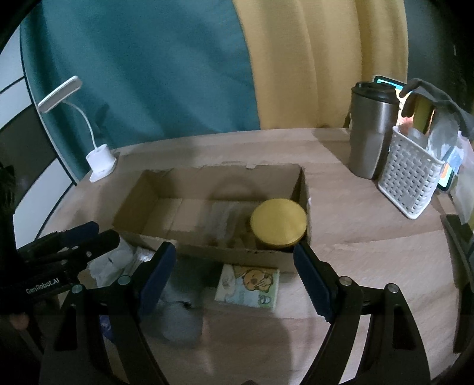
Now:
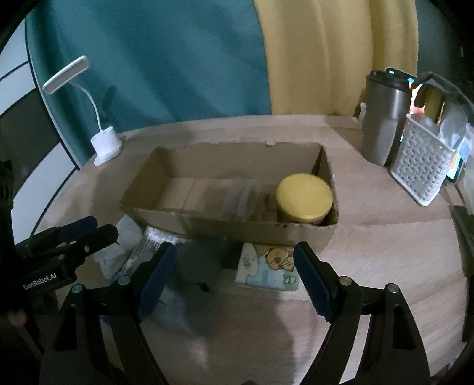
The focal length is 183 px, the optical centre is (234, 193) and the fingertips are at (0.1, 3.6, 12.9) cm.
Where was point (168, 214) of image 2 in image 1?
[153, 238]
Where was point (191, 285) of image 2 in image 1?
[176, 301]
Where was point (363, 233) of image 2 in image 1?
[344, 252]
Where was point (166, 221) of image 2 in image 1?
[153, 242]
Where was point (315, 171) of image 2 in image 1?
[296, 192]
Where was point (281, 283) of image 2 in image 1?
[257, 302]
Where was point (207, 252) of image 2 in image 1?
[190, 272]
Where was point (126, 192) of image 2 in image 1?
[117, 215]
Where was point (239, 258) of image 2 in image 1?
[219, 278]
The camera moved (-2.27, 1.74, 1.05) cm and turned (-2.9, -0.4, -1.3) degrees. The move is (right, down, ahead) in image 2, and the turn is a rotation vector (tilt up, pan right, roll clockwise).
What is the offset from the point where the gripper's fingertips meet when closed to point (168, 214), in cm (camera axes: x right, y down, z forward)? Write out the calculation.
Match in image 1: (153, 238)
Lens distortion: too large to triangulate
Estimated depth: about 17.9 cm
Right of the camera: about -6.9 cm
Down from the camera: about 2.2 cm
From the fingertips = (right, down, depth) - fingertips = (-6.9, 2.2, 17.9) - (0.1, 3.6, 12.9) = (-7.0, -1.4, 5.0) cm
Would the fingertips close on that exact spot? no
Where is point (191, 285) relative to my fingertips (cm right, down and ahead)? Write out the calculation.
Match in image 1: (176, 301)
Lens distortion: too large to triangulate
Estimated depth: about 17.5 cm
Right of the camera: about -4.6 cm
Down from the camera: about 9.9 cm
From the fingertips = (right, down, depth) - fingertips = (-4.6, 9.9, 17.5) - (0.1, 3.6, 12.9) = (-4.7, 6.3, 4.6) cm
Would the fingertips close on that exact spot? no
